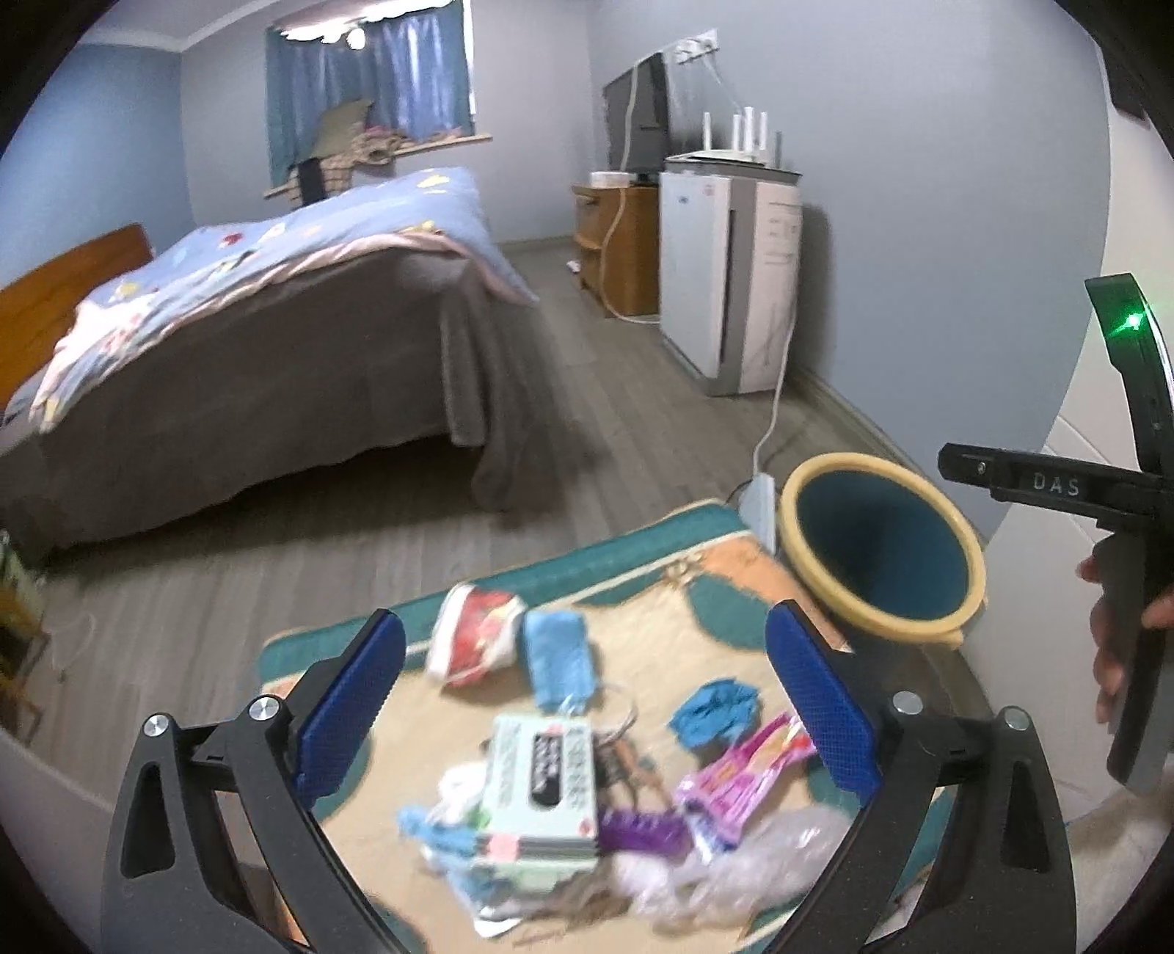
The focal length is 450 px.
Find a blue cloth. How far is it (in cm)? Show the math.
Pixel: (559, 659)
Opposite edges: (527, 668), (591, 655)
Apparent size = sqrt((591 - 527)**2 + (668 - 655)**2) = 65 px
True size ~ 5.0 cm
Distance = focal length * true size / apparent size = 450 * 5.0 / 65 = 34.6 cm
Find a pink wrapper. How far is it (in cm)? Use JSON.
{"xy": [740, 782], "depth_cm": 24.8}
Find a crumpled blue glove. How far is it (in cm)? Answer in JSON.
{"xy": [712, 710], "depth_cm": 28.2}
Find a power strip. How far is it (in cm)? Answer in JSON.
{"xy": [761, 503], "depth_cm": 72.3}
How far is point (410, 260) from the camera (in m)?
0.619
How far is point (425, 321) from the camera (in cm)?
65.0
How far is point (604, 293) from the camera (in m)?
1.570
